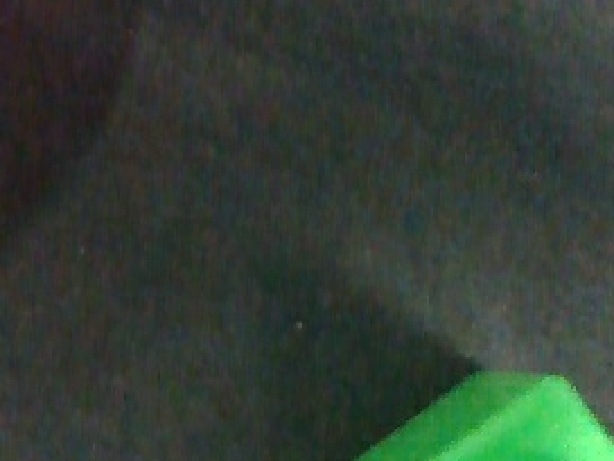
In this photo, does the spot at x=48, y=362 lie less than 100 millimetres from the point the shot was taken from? No.
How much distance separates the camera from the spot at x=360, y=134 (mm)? Around 159 millimetres.
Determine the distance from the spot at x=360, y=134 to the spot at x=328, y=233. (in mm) Around 12 millimetres.
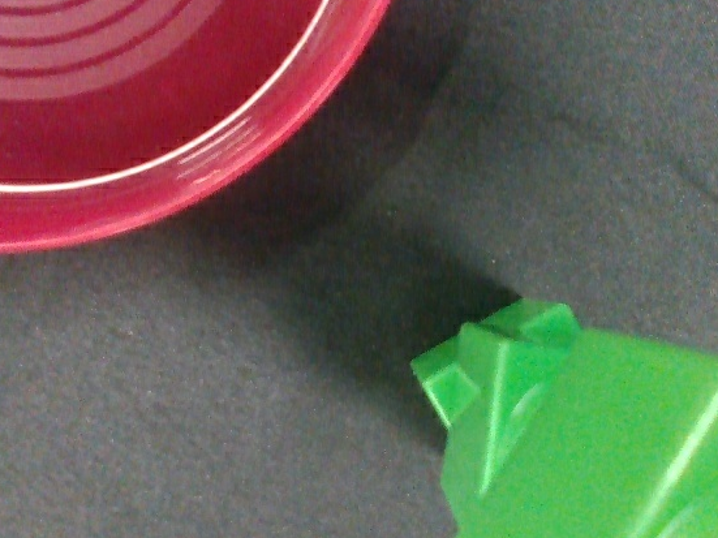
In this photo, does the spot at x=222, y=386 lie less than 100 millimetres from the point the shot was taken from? No.
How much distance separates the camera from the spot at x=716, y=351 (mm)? Around 184 millimetres.
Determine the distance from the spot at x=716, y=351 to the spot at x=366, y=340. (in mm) Around 80 millimetres.
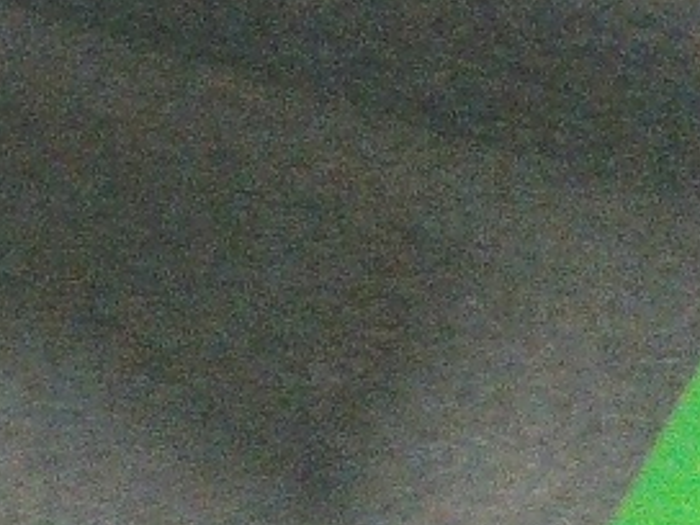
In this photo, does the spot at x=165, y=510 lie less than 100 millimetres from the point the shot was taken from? No.
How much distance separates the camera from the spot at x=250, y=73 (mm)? Around 155 millimetres.
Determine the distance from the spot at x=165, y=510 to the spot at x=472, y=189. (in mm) Around 45 millimetres.
